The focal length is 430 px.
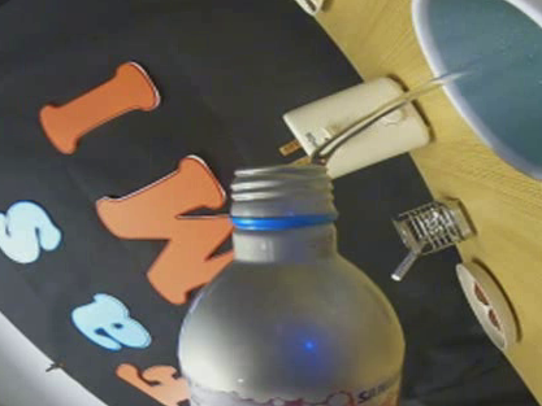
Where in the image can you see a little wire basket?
(433, 227)

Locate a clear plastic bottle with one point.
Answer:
(290,343)

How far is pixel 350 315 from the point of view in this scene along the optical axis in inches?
3.75

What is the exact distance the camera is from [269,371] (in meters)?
0.087

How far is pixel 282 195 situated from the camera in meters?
0.101

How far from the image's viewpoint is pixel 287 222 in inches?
3.94

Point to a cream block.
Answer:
(389, 142)

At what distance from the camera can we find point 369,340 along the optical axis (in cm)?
9.4

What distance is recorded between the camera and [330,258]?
0.347ft

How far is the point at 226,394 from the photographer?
0.090 m

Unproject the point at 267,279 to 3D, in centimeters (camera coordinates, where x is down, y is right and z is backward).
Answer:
(2.1, -0.1, -9.9)

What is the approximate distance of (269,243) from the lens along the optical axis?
0.332 feet

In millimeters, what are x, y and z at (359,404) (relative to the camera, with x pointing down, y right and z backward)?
(55, 21, -90)
